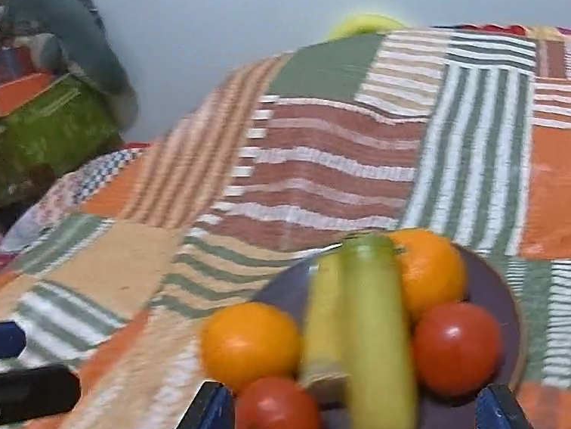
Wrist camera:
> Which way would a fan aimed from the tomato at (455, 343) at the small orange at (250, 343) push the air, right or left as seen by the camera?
left
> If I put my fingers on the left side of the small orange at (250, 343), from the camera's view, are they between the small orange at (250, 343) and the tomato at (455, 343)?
no
